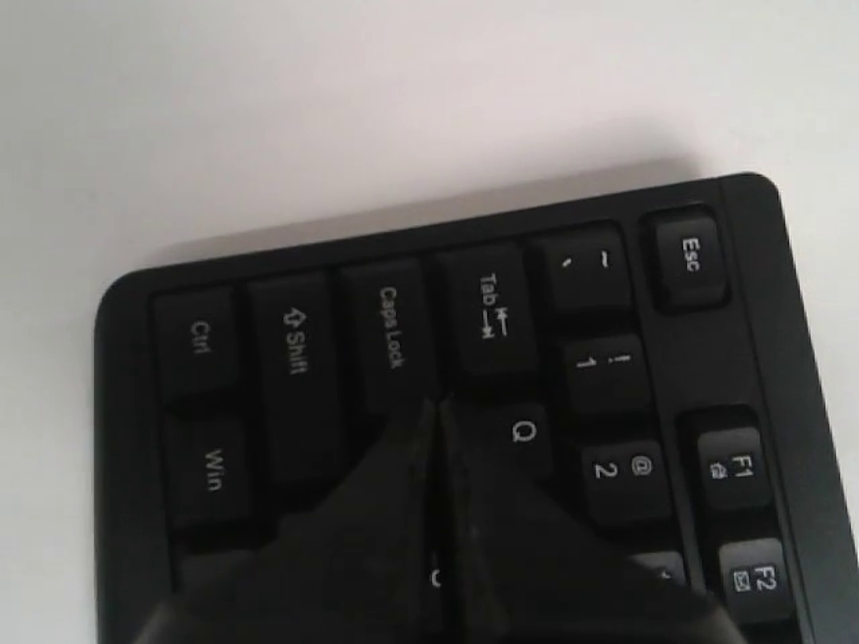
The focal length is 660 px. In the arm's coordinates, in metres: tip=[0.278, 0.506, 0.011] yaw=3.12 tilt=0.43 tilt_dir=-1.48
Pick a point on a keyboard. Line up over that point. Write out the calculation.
Keyboard: at (615, 334)
Spot straight below the gripper: (438, 461)
Error right in the picture ≈ 0.032 m
Error up in the picture ≈ 0.028 m
Picture right, in the arm's axes = (cos(yaw), sin(yaw)) = (cos(3.12), sin(3.12)) = (-1.000, 0.022)
Picture up, in the arm's axes = (-sin(yaw), cos(yaw)) = (-0.022, -1.000)
Move = error right × picture right + error up × picture up = 0.032 × (-1.000, 0.022) + 0.028 × (-0.022, -1.000) = (-0.033, -0.027) m
Goal = tip + move = (0.278, 0.506) + (-0.033, -0.027) = (0.245, 0.479) m
Length of the move = √((-0.033)² + (-0.027)²) = 0.043 m
Lined up before moving (within 0.02 m)? 0.043 ≥ 0.02, so no
